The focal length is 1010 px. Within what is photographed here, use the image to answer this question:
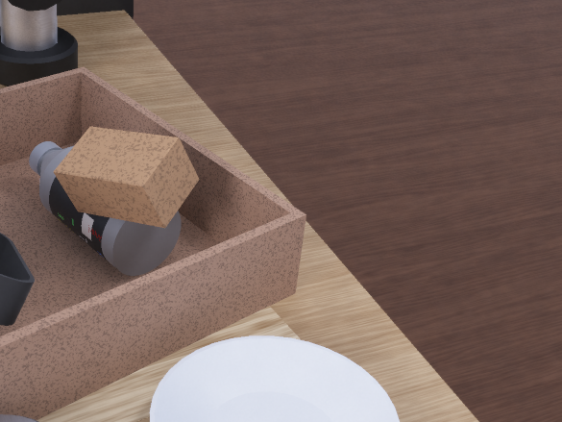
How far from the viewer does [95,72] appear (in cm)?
109.4

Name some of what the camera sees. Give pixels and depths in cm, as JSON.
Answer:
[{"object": "box", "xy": [128, 175], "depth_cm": 71.1}]

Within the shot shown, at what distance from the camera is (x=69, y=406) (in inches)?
26.37

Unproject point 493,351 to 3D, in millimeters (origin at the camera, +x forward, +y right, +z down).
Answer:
(2068, 434, 287)

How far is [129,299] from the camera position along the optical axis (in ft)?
2.18

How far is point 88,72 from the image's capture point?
924mm

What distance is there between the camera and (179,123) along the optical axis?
3.335 ft

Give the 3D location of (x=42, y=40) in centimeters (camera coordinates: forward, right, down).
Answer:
(104.1, -24.8, -17.7)

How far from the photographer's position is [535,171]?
8.933 feet

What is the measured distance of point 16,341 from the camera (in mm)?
609

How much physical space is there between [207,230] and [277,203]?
102 millimetres

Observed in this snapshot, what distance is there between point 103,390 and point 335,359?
162 millimetres

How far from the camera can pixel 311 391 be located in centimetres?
69.6
